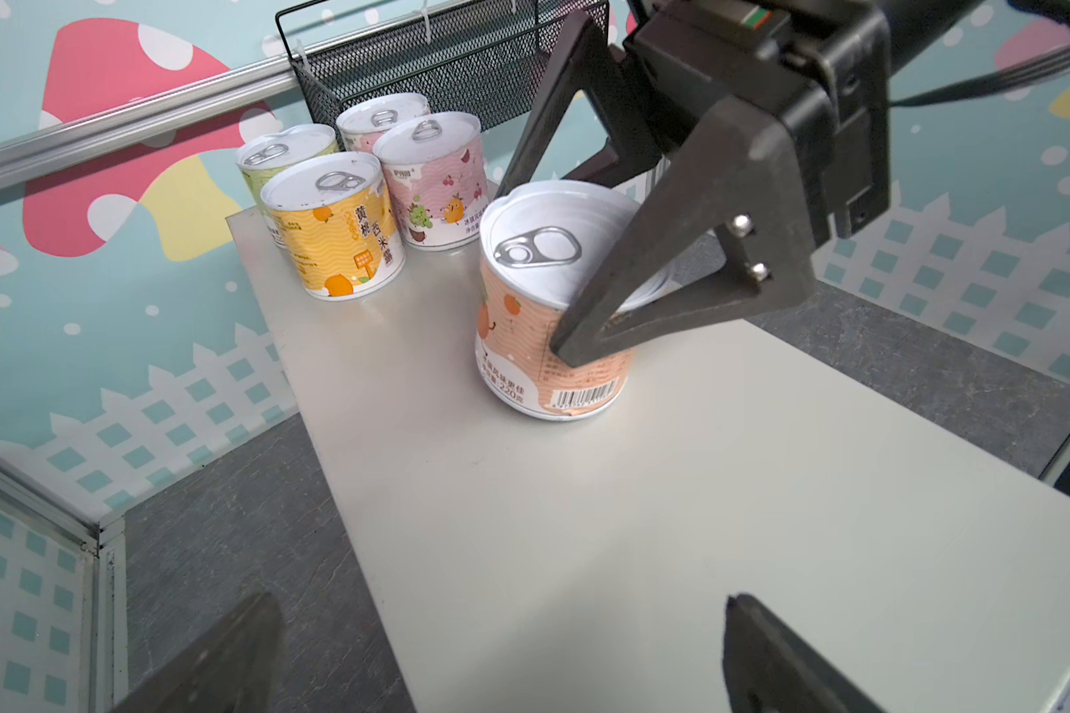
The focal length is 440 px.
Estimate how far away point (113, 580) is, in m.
0.591
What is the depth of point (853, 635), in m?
0.131
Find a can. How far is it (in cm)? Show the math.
Location: (327, 204)
Endpoints: (312, 159), (362, 295)
Apparent size = √((362 - 312)² + (295 - 159)²) = 145 px
True size ≈ 9.2 cm
Depth = focal length × true size / apparent size = 440 × 9.2 / 145 = 27.9 cm
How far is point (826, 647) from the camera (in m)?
0.131
